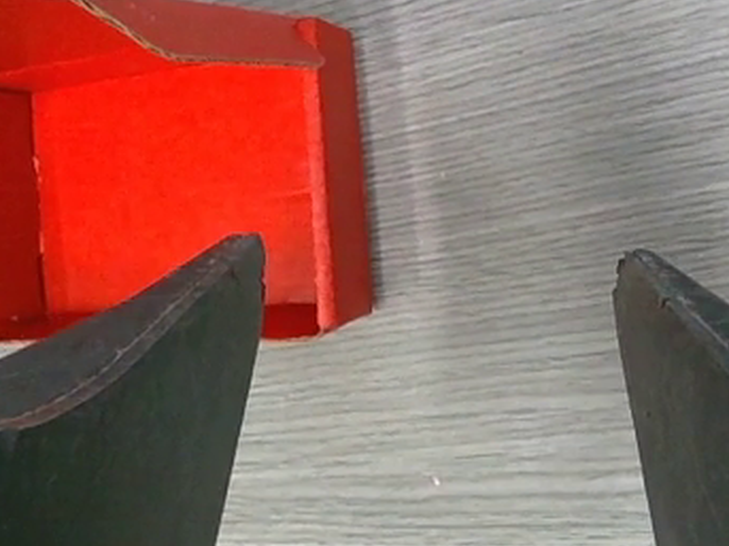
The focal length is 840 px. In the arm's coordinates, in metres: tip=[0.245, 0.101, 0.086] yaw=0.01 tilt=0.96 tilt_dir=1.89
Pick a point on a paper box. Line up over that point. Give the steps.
Paper box: at (162, 185)
Where the gripper would land: (550, 239)
Offset right in the image ≈ -0.124 m
Offset up in the image ≈ 0.012 m
Image right, in the arm's axes = (cos(yaw), sin(yaw)) = (cos(0.01), sin(0.01)) = (1.000, 0.010)
Image up, in the arm's axes = (-sin(yaw), cos(yaw)) = (-0.010, 1.000)
Move = offset right * image right + offset up * image up = -0.124 * (1.000, 0.010) + 0.012 * (-0.010, 1.000) = (-0.124, 0.011) m
Goal = tip + move = (0.245, 0.101) + (-0.124, 0.011) = (0.121, 0.112) m
Length of the move = sqrt((-0.124)^2 + 0.011^2) = 0.124 m
Lined up before moving (within 0.02 m)? 0.124 >= 0.02, so no
